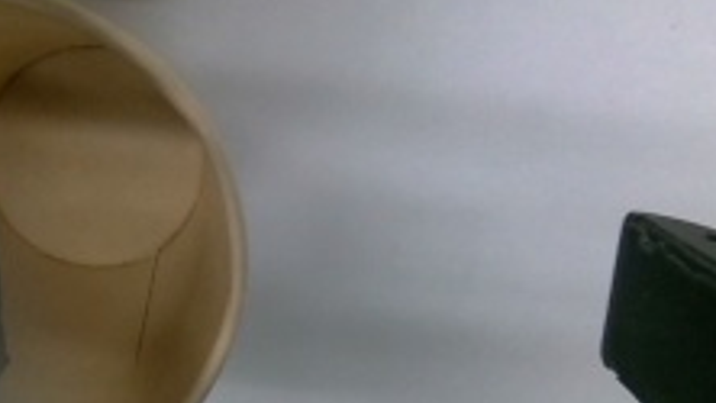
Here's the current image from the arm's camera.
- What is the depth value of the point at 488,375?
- The depth at the point at 488,375 is 192 mm.
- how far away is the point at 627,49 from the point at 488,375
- A straight line from the point at 488,375 to the point at 627,49 would be 87 mm long.
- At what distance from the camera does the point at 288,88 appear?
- Relative to the camera, the point at 288,88 sits at a depth of 167 mm.
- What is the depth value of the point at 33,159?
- The point at 33,159 is at a depth of 158 mm.
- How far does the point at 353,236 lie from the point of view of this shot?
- The point at 353,236 lies at roughly 178 mm from the camera.
